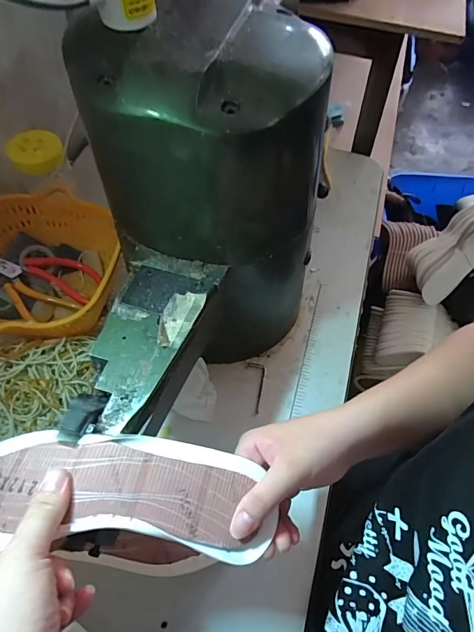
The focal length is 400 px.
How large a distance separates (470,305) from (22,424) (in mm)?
925

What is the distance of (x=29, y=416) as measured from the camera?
47.1cm

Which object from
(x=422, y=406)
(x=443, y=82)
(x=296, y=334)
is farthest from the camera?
(x=443, y=82)

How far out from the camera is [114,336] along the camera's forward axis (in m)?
0.339

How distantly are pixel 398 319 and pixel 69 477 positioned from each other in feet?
2.761

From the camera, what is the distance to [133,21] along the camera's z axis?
0.304m

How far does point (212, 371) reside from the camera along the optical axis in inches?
20.44

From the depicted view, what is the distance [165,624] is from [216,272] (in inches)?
13.64

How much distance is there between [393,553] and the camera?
0.957ft

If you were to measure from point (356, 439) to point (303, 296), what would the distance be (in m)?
0.312

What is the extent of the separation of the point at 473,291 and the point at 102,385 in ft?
2.868

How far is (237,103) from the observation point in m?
0.290

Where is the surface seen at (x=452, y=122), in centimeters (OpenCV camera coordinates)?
(102.1, -90.1, 191.0)

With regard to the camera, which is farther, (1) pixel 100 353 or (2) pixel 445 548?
(1) pixel 100 353

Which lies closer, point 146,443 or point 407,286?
point 146,443

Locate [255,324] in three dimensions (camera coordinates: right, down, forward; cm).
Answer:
(2.6, 1.5, 53.7)

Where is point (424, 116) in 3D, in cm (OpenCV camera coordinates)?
(90.5, -93.8, 195.0)

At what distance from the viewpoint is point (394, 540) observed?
0.963ft

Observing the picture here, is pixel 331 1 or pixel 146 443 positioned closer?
pixel 146 443

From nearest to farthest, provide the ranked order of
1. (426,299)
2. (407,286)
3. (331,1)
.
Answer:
(331,1) < (426,299) < (407,286)

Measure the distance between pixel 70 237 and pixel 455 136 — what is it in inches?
74.75

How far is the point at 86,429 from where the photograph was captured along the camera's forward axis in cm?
28.4

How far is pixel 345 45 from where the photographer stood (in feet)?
2.103
